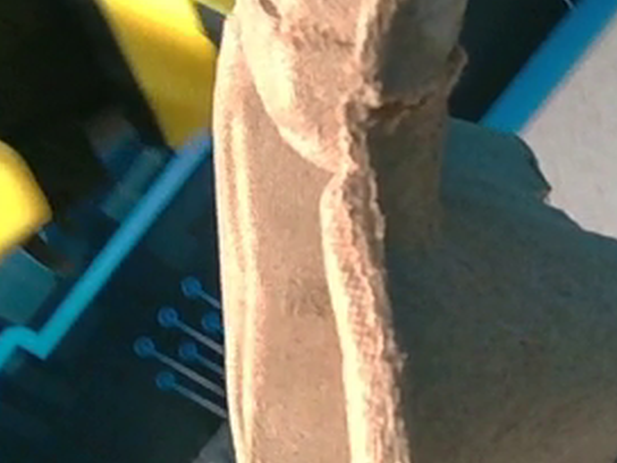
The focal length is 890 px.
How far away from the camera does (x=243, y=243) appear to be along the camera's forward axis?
0.091 m

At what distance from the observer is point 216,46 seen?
0.665 feet

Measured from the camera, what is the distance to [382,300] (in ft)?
0.237

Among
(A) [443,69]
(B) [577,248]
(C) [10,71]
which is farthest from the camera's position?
(C) [10,71]

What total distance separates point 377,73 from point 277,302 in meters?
0.027

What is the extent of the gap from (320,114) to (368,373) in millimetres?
24

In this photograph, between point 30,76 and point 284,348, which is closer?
point 284,348

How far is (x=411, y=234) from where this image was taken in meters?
0.082

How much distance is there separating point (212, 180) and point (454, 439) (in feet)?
2.452

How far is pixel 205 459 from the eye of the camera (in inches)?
35.54

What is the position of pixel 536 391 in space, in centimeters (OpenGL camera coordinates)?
(2.3, -1.6, -8.8)

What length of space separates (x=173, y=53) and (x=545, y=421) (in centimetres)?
15.5

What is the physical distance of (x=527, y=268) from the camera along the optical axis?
0.091 m

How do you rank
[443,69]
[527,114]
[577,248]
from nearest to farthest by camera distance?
[443,69] < [577,248] < [527,114]

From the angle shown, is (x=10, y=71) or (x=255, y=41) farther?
(x=10, y=71)

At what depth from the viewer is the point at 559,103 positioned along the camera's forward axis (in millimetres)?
807

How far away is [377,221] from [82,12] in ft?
0.619

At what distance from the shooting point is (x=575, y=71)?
0.817 meters

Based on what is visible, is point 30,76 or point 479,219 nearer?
point 479,219

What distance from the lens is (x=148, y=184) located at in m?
0.803

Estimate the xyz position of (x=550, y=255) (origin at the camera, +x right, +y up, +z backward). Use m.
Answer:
(0.026, -0.003, -0.094)

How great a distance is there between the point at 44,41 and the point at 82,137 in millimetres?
27

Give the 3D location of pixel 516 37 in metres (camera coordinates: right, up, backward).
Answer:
(0.206, 0.190, -0.881)
